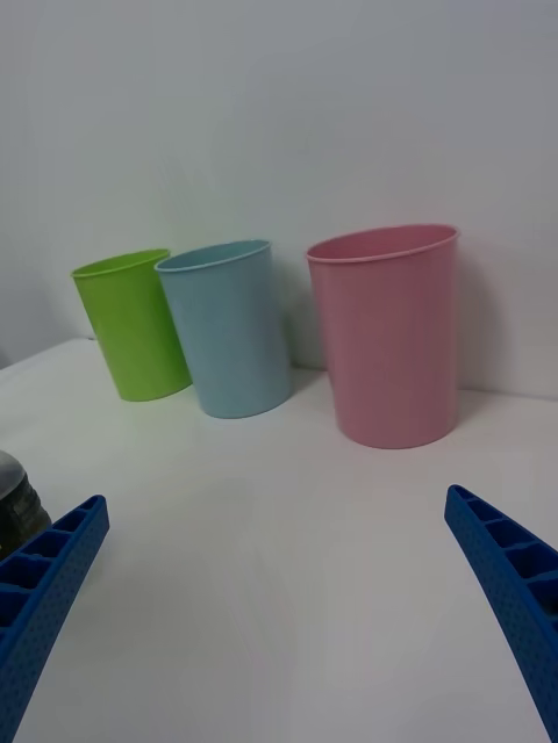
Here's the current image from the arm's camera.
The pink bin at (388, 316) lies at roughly 45.1 centimetres from the camera.
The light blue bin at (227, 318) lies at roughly 59.0 centimetres from the camera.
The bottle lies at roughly 37.5 centimetres from the camera.
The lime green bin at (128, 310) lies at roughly 69.8 centimetres from the camera.
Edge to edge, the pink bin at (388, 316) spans 14.0 centimetres.
